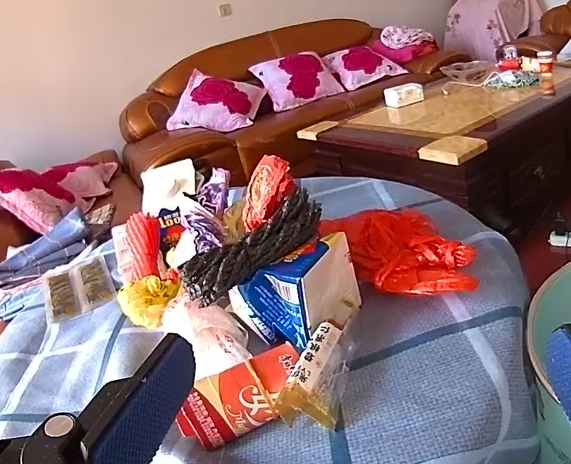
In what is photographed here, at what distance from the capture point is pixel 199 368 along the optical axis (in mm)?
322

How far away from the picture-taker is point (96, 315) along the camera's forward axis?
467 mm

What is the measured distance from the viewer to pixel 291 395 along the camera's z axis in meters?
0.257

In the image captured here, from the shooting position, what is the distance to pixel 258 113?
2.515 meters

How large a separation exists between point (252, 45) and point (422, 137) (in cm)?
188.9

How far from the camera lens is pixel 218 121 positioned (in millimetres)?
2281

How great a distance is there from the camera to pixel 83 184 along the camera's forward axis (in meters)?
1.913

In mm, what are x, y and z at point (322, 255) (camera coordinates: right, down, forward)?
(26, 17, 313)

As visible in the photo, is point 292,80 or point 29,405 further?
point 292,80

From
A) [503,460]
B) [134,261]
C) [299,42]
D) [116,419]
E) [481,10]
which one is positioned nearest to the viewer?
[116,419]

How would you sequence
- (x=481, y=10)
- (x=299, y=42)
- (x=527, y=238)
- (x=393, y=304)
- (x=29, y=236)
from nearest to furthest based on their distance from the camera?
1. (x=393, y=304)
2. (x=527, y=238)
3. (x=29, y=236)
4. (x=299, y=42)
5. (x=481, y=10)

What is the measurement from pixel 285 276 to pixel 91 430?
224mm

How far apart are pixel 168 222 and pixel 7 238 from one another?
1223mm

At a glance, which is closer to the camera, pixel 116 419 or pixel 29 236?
pixel 116 419

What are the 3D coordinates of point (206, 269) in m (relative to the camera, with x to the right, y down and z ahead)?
(-0.055, 0.026, 0.297)

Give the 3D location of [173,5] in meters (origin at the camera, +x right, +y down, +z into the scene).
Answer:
(-0.831, -1.512, 2.639)

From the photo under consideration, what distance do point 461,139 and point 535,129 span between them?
33.4cm

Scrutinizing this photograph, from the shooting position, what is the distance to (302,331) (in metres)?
0.309

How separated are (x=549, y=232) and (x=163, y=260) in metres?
1.331

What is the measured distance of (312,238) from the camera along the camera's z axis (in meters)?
0.340

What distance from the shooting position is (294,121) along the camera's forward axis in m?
2.259

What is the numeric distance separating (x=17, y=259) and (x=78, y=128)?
1670 mm

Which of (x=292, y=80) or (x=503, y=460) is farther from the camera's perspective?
(x=292, y=80)
